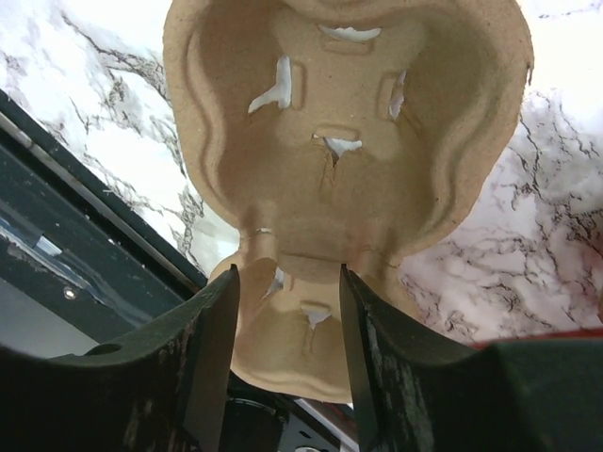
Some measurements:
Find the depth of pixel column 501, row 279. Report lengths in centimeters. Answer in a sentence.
Pixel column 501, row 279 is at a depth of 20.0 cm.
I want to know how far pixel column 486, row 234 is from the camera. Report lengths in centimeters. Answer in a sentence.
Pixel column 486, row 234 is at a depth of 18.4 cm.
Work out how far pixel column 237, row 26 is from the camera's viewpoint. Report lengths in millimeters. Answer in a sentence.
Pixel column 237, row 26 appears at a camera distance of 114 mm.
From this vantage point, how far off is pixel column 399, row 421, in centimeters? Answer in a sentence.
Relative to the camera, pixel column 399, row 421 sits at a depth of 6.4 cm.
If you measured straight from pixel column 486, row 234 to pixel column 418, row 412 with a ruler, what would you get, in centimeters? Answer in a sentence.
Going straight from pixel column 486, row 234 to pixel column 418, row 412 covers 14.9 cm.
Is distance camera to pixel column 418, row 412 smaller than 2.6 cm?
Nope
